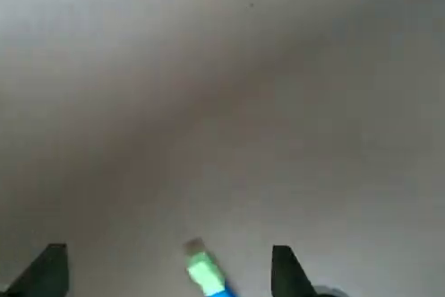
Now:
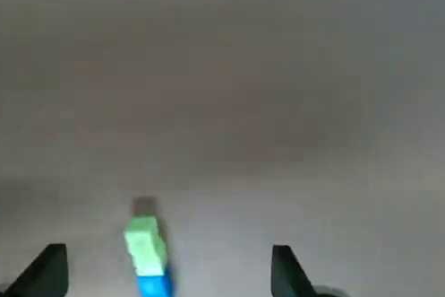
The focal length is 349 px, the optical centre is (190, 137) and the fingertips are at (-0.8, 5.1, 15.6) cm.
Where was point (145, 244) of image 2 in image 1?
[204, 272]
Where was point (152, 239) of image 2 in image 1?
[208, 267]
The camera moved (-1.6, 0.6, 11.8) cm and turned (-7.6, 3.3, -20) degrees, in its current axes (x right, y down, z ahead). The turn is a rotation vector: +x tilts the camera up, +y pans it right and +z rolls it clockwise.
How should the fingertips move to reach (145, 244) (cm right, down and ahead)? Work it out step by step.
Same point in image 1: (204, 272)
Lens distortion: small
With the camera's turn undone = (204, 272) rotated by (7.6, -3.3, 20) degrees = (147, 216)
Parallax in y = 216 − 244 = -28 px
Pixels from centre = 216 − 137 = 79 px
Depth = (focal length × move down − pixels from centre × move ahead) / parallax = (349 × 0.6 − 79 × 11.8) / (-28) = (209.4 − 932.2) / (-28) = -722.8 / (-28) = 25.8 cm
Right of the camera = (x − centre x) × depth / focal length = (145 − 190) × 25.8 / 349 = -3.3 cm
Down from the camera = (y − centre y) × depth / focal length = (244 − 137) × 25.8 / 349 = 7.9 cm
Offset = (right, down, depth) − fingertips = (-3.3, 7.9, 25.8) − (-0.8, 5.1, 15.6) = (-2.5, 2.8, 10.2) cm
Between the fingers? no
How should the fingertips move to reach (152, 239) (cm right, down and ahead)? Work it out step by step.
Same point in image 1: (208, 267)
Lens distortion: small
With the camera's turn undone = (208, 267) rotated by (7.6, -3.3, 20) degrees = (152, 213)
Parallax in y = 213 − 239 = -26 px
Pixels from centre = 213 − 137 = 76 px
Depth = (focal length × move down − pixels from centre × move ahead) / parallax = (349 × 0.6 − 76 × 11.8) / (-26) = (209.4 − 896.8) / (-26) = -687.4 / (-26) = 26.4 cm
Right of the camera = (x − centre x) × depth / focal length = (152 − 190) × 26.4 / 349 = -2.9 cm
Down from the camera = (y − centre y) × depth / focal length = (239 − 137) × 26.4 / 349 = 7.7 cm
Offset = (right, down, depth) − fingertips = (-2.9, 7.7, 26.4) − (-0.8, 5.1, 15.6) = (-2.1, 2.6, 10.8) cm
Between the fingers? no
